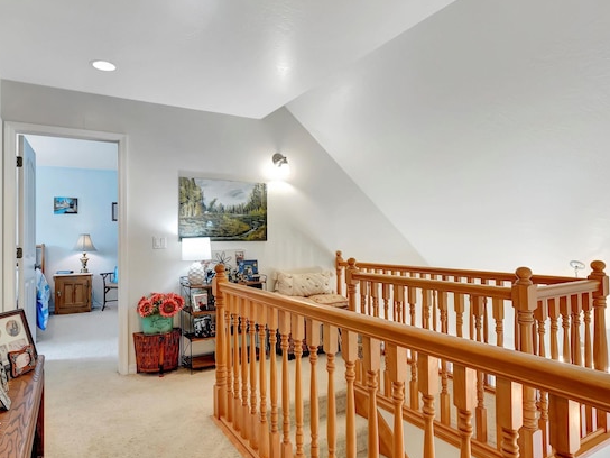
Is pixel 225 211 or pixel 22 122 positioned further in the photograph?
pixel 225 211

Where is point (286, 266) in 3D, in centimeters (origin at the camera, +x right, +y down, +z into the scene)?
(-20, 40, 408)

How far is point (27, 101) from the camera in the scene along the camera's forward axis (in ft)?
9.36

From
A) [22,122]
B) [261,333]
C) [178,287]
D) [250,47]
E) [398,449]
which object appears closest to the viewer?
[398,449]

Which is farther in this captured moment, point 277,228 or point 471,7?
point 277,228

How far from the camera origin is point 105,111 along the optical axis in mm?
3150

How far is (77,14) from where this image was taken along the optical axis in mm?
1929

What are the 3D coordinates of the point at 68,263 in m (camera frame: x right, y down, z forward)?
(-3.91, 0.57, 6.29)

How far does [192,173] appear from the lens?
353 cm

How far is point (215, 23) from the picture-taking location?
2.04 m

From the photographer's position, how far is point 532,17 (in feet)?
6.28

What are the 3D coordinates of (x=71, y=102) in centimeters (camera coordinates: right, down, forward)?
(-186, -100, 301)

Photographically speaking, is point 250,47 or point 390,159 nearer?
point 250,47

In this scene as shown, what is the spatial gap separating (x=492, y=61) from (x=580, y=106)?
530 millimetres

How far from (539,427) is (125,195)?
3.21 metres

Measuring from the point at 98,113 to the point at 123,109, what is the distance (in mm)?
206

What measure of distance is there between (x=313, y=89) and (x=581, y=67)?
1.87 meters

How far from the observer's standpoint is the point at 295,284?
3851 millimetres

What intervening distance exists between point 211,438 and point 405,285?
1.47m

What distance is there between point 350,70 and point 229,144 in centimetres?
143

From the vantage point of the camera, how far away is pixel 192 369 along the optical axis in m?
3.26

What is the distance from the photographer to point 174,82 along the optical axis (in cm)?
284

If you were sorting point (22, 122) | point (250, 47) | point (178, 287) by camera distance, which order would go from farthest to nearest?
point (178, 287)
point (22, 122)
point (250, 47)
